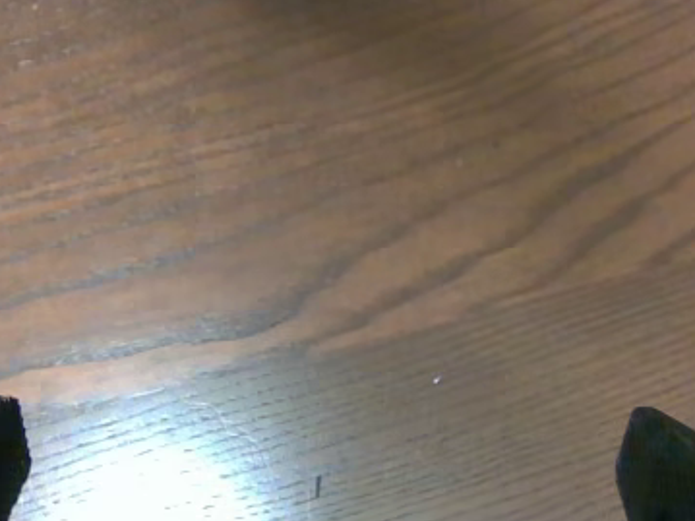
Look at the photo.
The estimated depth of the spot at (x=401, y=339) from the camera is 25.3 cm.
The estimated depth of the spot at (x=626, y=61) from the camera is 25.5 cm.
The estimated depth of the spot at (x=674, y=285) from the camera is 26.7 cm.
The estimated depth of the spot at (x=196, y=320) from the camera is 24.1 cm.
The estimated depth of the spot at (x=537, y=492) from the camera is 26.8 cm.
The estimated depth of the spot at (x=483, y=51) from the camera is 24.6 cm.
